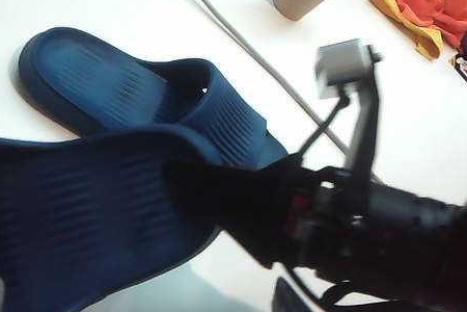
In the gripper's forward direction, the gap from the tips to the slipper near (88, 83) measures 31 cm.
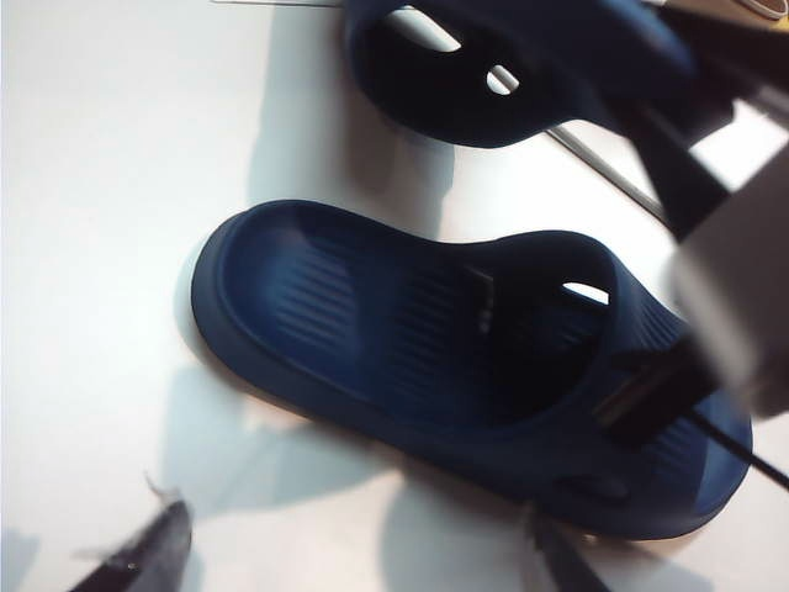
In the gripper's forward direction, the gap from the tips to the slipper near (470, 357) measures 14 cm.
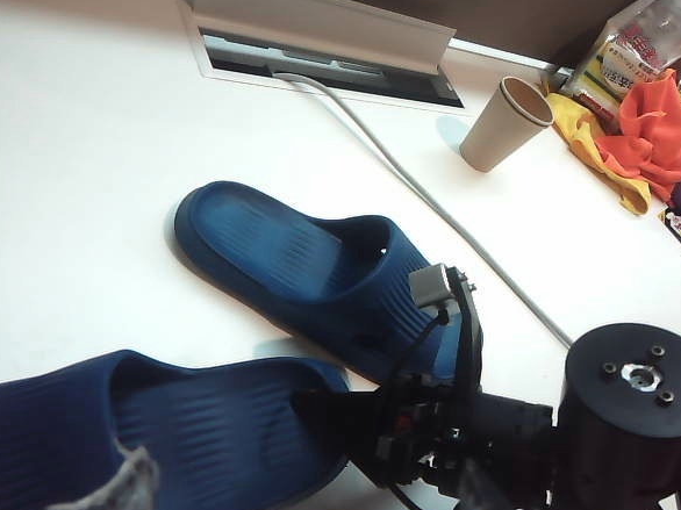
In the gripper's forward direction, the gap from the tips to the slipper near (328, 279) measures 31 cm.
